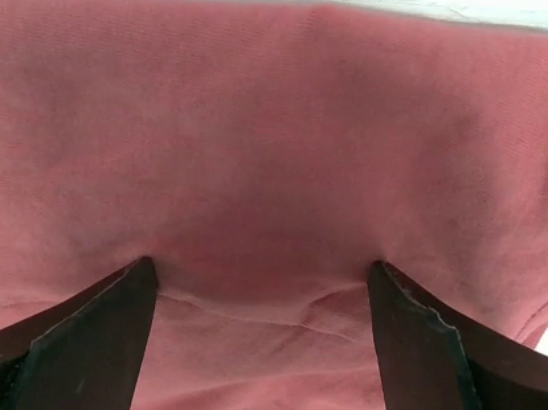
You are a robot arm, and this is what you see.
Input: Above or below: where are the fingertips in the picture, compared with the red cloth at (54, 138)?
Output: Below.
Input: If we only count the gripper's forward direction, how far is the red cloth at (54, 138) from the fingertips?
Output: 1.2cm.
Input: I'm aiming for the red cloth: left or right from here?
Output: Left.
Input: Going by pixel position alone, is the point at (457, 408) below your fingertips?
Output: Yes.
